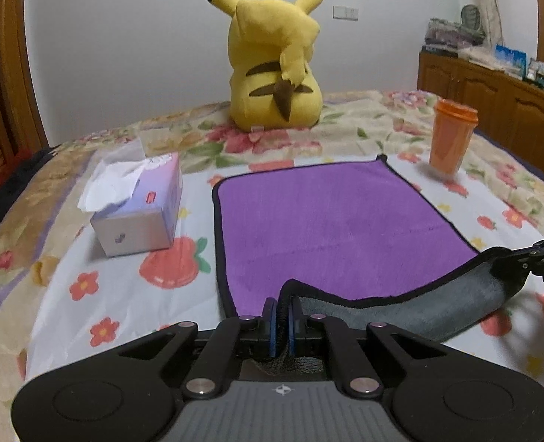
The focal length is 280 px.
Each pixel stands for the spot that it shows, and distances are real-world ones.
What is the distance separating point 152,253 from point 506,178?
71.9 cm

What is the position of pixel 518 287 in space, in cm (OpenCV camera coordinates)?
(24.2, 6.0, 18.5)

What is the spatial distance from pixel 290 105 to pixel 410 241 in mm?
439

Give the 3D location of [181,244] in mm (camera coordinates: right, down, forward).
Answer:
(-103, 25, 304)

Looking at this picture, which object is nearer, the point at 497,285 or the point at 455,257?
the point at 497,285

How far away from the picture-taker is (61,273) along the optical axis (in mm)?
267

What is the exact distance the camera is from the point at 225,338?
0.274 ft

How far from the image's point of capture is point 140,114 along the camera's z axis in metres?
1.439

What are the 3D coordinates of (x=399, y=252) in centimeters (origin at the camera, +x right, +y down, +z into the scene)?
(13.6, 3.2, 27.3)

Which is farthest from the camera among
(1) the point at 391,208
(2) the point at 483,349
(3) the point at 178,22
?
(3) the point at 178,22

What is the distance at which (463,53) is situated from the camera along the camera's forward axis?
3.684 ft

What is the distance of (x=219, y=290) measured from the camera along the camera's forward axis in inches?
9.56

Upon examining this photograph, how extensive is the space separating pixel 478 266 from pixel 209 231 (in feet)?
0.972

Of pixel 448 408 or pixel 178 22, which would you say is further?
pixel 178 22

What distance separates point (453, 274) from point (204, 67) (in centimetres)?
157.8

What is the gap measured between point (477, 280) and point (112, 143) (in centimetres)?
83.6

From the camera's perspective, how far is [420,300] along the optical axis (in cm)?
20.6

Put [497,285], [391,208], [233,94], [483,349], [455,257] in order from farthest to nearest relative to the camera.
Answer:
[233,94] > [391,208] > [455,257] > [497,285] > [483,349]

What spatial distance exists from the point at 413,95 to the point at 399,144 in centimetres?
53.8

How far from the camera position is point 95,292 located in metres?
0.247

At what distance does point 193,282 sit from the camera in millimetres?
256

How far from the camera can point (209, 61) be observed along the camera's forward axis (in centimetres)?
135.6

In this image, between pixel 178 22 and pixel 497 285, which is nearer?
pixel 497 285
